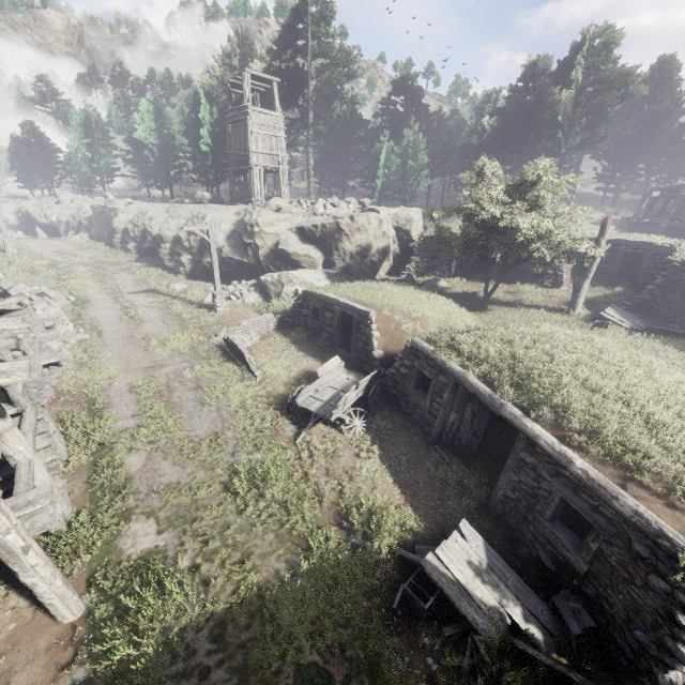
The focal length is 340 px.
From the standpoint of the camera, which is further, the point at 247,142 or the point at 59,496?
the point at 247,142

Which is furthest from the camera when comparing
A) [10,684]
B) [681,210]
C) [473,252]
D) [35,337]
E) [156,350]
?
[681,210]

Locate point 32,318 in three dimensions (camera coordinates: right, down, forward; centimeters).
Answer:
(-1248, -97, 1380)

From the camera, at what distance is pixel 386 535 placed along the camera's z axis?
26.6ft

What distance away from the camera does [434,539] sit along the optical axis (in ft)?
27.7

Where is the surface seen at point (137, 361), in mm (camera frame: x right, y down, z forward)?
(-8500, 777, 14203)

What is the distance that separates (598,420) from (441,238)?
13318 millimetres

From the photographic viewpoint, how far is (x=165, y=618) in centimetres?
627

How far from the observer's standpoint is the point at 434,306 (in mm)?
15734

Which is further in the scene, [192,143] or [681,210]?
[192,143]

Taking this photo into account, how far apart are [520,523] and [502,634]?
9.06 ft

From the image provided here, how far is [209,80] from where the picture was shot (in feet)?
105

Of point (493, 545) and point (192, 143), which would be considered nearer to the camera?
point (493, 545)

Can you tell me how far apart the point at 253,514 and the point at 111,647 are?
3291mm

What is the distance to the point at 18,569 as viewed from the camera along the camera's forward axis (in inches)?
221

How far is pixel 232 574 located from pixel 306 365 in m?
8.80

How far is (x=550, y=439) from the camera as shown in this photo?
25.1ft

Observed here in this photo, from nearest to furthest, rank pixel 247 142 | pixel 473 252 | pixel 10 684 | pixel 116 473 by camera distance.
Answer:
pixel 10 684 < pixel 116 473 < pixel 473 252 < pixel 247 142

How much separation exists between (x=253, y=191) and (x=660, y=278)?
26.4 metres

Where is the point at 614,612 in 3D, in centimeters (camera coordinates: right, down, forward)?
(519, 515, 653)

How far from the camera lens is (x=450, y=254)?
23.1m

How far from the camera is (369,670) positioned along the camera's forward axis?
6109 mm

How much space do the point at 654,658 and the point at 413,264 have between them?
2133 centimetres
